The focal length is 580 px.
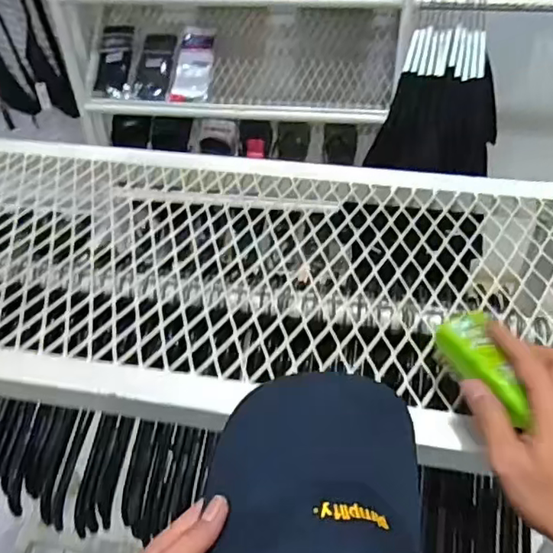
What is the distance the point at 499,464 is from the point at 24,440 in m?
0.58

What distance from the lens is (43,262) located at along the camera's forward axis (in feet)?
2.16

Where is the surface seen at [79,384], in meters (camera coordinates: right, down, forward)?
(-0.175, 0.096, 0.510)

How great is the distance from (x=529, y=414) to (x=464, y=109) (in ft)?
3.29

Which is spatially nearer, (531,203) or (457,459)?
(457,459)

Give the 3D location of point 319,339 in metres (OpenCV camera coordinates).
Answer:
(0.041, 0.060, 0.551)

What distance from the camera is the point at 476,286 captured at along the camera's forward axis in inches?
23.38

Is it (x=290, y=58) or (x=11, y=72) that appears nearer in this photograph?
(x=290, y=58)

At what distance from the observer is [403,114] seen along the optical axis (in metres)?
1.24

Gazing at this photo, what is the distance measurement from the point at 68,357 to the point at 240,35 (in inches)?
48.26

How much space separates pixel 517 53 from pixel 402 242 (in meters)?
1.16

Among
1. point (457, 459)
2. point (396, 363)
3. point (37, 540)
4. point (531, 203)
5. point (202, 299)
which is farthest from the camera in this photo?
point (37, 540)

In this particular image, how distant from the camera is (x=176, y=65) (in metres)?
1.51

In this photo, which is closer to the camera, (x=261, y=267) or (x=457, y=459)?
(x=457, y=459)

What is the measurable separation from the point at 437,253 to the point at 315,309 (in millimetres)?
158

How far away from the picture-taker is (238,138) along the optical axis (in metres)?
1.68

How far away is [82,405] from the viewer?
504 millimetres

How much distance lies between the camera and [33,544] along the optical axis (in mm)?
1422

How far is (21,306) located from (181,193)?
241mm

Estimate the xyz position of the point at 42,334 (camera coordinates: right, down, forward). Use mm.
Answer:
(-232, 58, 570)

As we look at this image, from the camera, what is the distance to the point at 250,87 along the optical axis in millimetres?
1501

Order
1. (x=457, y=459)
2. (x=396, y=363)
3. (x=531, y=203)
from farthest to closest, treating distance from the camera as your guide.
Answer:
(x=531, y=203) > (x=396, y=363) > (x=457, y=459)

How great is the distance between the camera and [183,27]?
1524 millimetres
